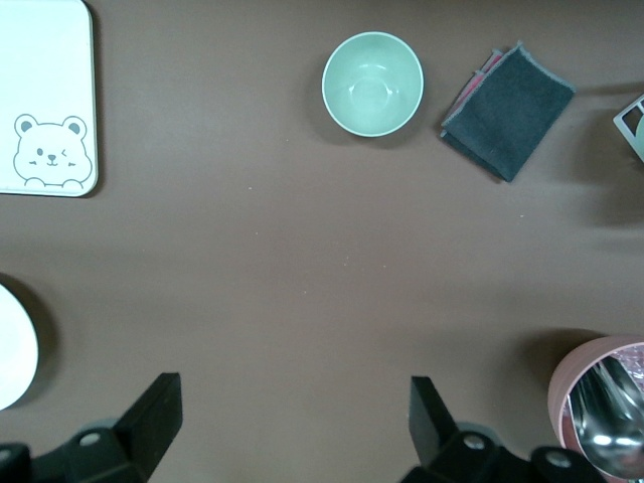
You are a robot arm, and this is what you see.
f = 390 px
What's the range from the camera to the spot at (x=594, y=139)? About 50.0 centimeters from the camera.
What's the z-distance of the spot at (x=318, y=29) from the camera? Looks like 50.5 centimeters.
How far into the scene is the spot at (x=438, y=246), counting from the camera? That's 53.1 centimeters.
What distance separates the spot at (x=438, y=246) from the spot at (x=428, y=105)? Roughly 18.7 centimeters in a straight line.
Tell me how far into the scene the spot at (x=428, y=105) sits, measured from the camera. Estimated at 50.8 centimeters.
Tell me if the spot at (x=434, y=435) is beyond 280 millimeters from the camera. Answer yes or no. No
